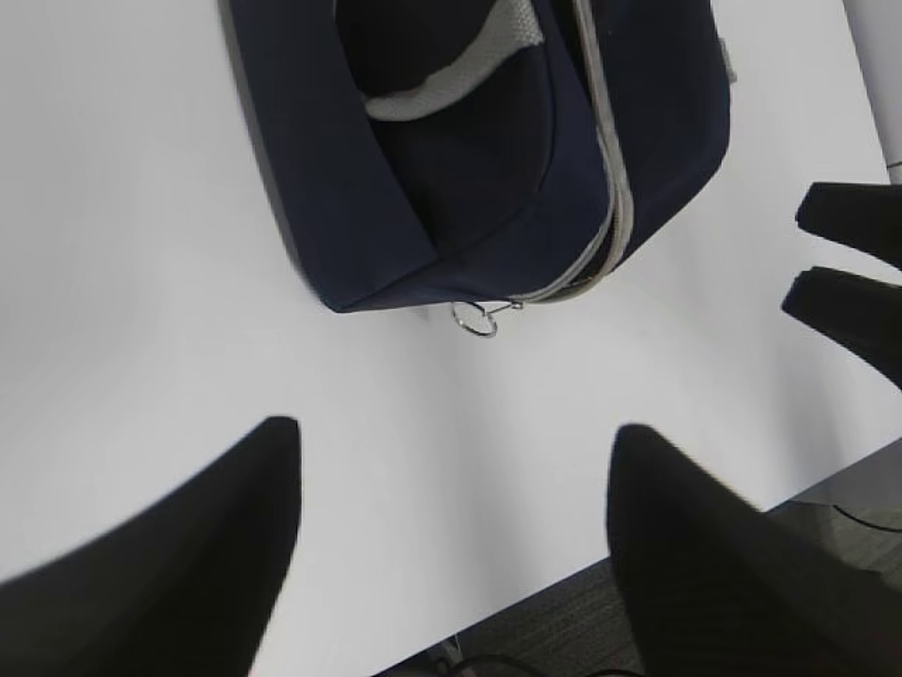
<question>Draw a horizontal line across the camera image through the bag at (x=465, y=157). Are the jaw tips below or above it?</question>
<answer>below</answer>
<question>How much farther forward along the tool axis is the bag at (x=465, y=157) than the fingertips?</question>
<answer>6.4in</answer>
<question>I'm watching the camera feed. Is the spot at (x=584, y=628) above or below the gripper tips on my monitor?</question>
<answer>below</answer>
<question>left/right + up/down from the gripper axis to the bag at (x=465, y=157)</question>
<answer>right: 0.1in, then up: 1.4in</answer>
